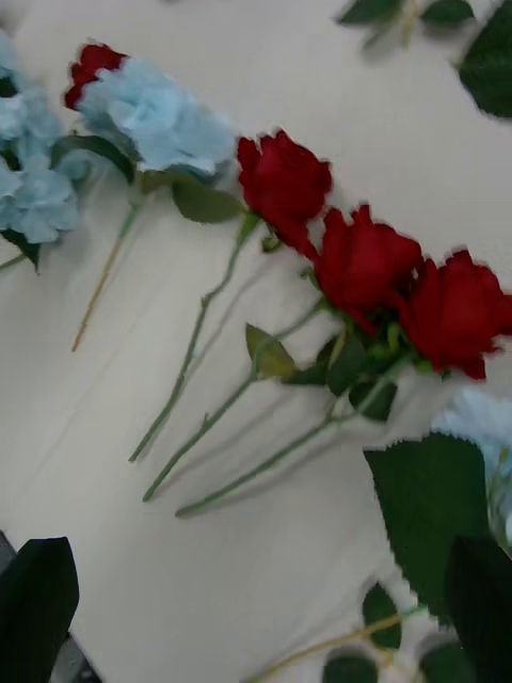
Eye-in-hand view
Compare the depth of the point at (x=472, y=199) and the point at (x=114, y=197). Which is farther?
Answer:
the point at (x=114, y=197)
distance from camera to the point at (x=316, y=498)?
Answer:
32.5 cm
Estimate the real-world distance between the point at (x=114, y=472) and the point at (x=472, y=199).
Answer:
38.7 cm
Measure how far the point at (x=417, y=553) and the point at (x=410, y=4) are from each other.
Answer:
43.3 cm
